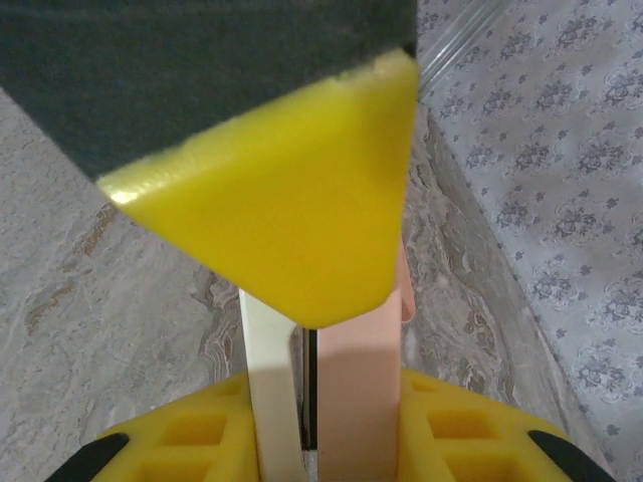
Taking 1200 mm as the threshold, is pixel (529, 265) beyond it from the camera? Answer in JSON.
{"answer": false}

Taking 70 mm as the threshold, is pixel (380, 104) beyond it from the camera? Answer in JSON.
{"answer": false}

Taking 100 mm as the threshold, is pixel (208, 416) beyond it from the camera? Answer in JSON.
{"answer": false}

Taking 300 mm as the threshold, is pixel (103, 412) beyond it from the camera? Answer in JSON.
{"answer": false}

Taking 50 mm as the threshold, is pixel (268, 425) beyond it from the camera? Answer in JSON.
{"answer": true}

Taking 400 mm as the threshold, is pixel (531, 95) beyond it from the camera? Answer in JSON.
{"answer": true}

